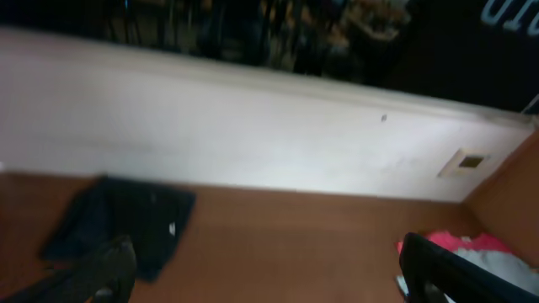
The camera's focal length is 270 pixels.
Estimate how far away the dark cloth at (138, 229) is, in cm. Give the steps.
True size ≈ 27.3 cm
Edge pixels: (66, 214), (179, 238)
Size in the image = √((179 - 66)² + (238 - 214)²) = 116 px
Distance = focal length · true size / size in the image = 270 · 27.3 / 116 = 63.5 cm
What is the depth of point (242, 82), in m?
0.657
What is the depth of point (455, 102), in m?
0.816
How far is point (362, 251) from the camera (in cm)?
81.1
